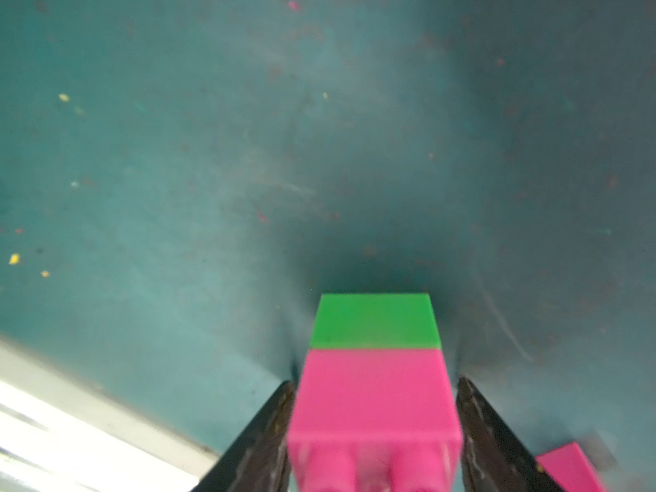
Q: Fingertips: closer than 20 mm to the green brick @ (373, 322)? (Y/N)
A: N
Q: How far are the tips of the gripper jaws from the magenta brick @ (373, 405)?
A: 4.2 cm, roughly.
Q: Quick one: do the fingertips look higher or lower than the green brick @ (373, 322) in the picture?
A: In the picture, the fingertips appear lower than the green brick @ (373, 322).
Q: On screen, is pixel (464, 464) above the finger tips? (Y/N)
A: N.
